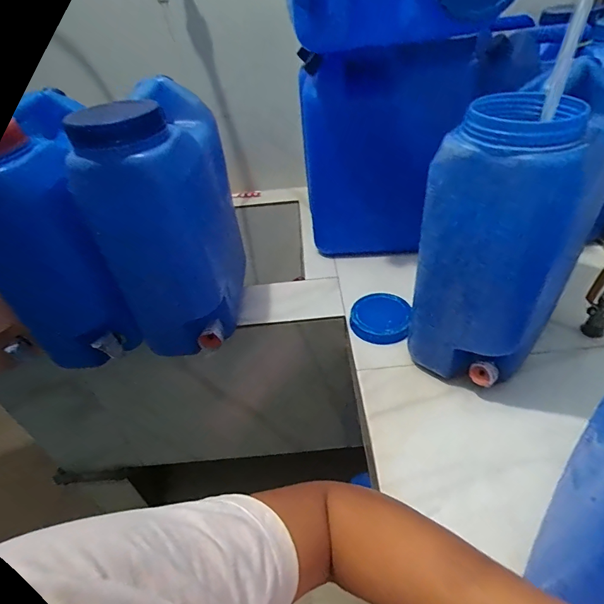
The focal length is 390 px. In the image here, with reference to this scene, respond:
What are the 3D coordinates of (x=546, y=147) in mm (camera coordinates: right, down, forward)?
(245, -155, 390)

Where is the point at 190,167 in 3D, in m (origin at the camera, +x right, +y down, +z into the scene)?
(-0.161, -0.195, 0.563)

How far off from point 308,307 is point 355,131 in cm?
39.0

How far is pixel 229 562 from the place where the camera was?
0.217 m

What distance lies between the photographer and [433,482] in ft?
1.724

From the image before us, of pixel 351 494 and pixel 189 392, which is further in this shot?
pixel 189 392

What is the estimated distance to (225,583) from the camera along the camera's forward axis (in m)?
0.211

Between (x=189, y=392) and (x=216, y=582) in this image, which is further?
(x=189, y=392)

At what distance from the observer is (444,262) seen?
1.679ft

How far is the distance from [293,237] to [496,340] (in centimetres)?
93.9

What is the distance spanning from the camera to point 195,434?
3.308 feet

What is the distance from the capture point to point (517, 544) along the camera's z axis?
440 millimetres

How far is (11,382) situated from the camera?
0.828m

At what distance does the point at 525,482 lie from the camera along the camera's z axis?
0.492m

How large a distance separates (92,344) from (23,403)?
0.425m

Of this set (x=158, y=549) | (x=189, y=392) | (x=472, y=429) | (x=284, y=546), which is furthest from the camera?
(x=189, y=392)

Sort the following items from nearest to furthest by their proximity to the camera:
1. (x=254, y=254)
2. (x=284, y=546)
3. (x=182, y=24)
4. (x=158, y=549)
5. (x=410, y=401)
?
(x=158, y=549) → (x=284, y=546) → (x=410, y=401) → (x=182, y=24) → (x=254, y=254)

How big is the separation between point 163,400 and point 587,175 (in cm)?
85.7

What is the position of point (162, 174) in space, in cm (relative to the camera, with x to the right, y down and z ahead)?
(-18.8, -17.2, 52.7)

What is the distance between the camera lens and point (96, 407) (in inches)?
35.00

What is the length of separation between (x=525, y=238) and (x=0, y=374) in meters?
0.960

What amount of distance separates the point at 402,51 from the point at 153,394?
0.838m

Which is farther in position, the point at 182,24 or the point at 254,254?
the point at 254,254
